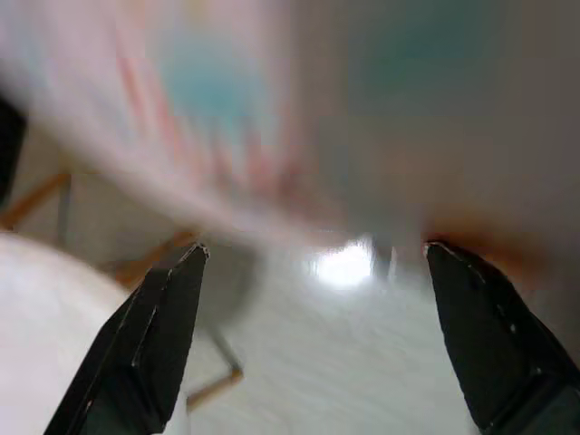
| pixel (279,384) distance from lens | 78 centimeters |
| range to pixel (176,390) | 9 centimeters |
| distance camera to pixel (242,331) | 78 centimeters |
| measured depth of pixel (345,345) | 72 centimeters |
| farther of pixel (89,383) and pixel (284,352) | pixel (284,352) |
| depth reading for pixel (106,226) | 82 centimeters |
